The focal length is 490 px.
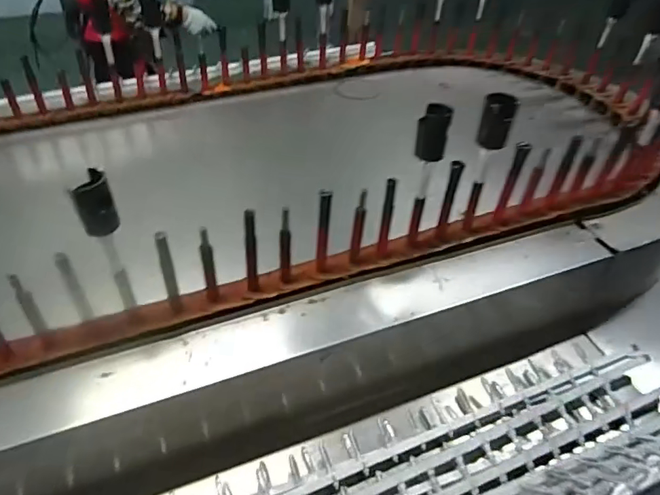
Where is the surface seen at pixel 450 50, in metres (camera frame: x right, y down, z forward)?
(0.325, -0.541, 1.341)

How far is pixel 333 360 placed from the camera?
823 mm

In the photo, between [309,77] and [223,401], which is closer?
[223,401]

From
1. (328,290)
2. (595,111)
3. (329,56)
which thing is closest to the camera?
(328,290)

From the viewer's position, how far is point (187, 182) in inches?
49.30

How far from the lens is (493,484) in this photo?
71.2 cm

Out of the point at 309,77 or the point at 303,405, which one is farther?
the point at 309,77

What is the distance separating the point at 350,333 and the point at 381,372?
0.203 m

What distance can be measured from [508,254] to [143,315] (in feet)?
1.843

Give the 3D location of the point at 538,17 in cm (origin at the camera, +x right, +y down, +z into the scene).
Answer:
(52.2, -58.4, 125.5)

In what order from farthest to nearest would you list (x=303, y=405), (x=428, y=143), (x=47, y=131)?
1. (x=47, y=131)
2. (x=303, y=405)
3. (x=428, y=143)

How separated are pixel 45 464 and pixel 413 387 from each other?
0.563 metres

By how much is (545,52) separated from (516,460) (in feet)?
3.351

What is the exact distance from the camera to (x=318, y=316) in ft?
2.248

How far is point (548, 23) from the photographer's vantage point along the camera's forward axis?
1254 millimetres

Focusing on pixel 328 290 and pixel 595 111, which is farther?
pixel 595 111

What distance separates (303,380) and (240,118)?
2.371 feet

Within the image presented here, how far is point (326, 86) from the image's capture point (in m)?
1.231

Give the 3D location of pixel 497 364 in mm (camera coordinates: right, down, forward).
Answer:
(272, 191, 850)

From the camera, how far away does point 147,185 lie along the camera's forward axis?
1199mm

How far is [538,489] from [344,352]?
31.9 cm

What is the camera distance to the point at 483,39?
1.312 m

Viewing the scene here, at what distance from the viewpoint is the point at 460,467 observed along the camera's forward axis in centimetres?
72.1
